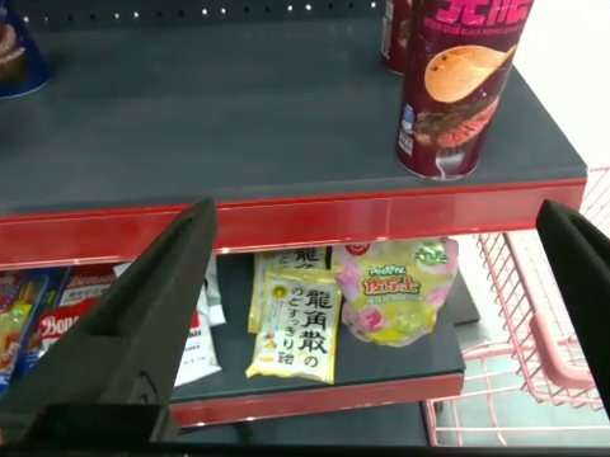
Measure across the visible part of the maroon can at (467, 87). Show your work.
Real span ≈ 6.0 cm
Edge pixels: (405, 80), (501, 92)
Apparent span = sqrt((501 - 405)^2 + (92 - 80)^2) = 97 px
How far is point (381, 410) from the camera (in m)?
0.969
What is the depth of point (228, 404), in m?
0.617
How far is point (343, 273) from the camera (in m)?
0.583
